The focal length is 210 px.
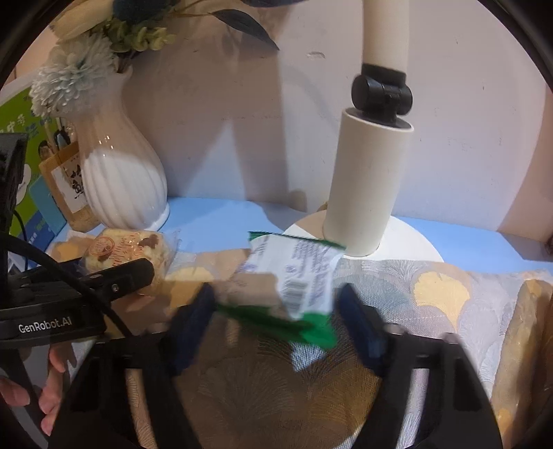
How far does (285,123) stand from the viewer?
0.171 metres

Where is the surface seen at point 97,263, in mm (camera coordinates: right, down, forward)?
(-140, 26, 124)

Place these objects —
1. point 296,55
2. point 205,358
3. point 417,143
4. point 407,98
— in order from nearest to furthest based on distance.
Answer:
point 407,98, point 205,358, point 296,55, point 417,143

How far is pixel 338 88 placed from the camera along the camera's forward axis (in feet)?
0.455

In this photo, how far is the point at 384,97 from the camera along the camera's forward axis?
0.272 ft

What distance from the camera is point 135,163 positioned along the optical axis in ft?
0.501

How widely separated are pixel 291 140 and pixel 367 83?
4.13 inches

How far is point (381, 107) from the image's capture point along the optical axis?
8.8cm

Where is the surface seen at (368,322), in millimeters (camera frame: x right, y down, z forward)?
(40, 38, 76)

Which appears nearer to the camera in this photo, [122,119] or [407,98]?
[407,98]

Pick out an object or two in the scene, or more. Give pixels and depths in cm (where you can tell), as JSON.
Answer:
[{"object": "white lamp post", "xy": [370, 183], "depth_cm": 11.2}, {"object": "flowers", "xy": [73, 79]}]

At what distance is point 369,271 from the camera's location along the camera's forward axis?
135 mm

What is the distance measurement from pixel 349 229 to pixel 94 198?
0.220 meters

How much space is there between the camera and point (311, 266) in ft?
0.387

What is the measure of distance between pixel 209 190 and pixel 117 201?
4.41 inches

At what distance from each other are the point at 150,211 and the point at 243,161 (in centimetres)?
10.7

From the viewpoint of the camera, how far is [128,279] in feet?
0.332

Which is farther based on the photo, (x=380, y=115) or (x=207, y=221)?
(x=207, y=221)
